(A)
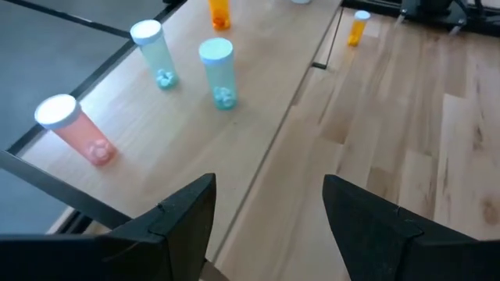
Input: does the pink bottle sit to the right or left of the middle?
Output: left
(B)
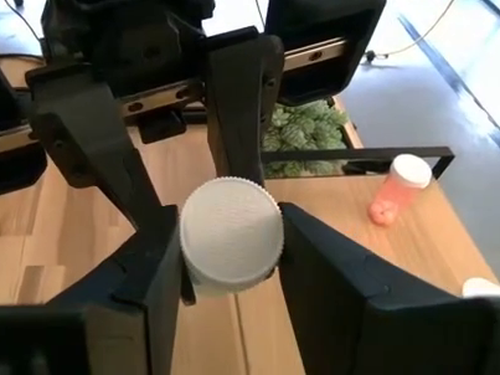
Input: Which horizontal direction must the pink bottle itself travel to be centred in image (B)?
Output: left
